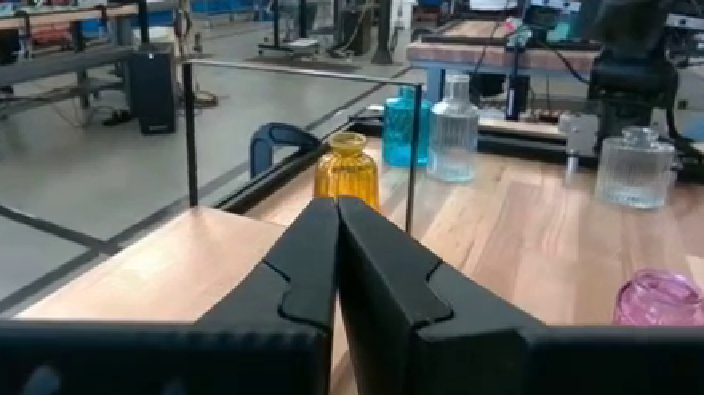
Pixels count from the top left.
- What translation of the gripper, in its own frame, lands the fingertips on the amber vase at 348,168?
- right: 3.6 centimetres / down: 13.0 centimetres / forward: 31.7 centimetres
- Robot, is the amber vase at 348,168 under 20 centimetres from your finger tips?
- no
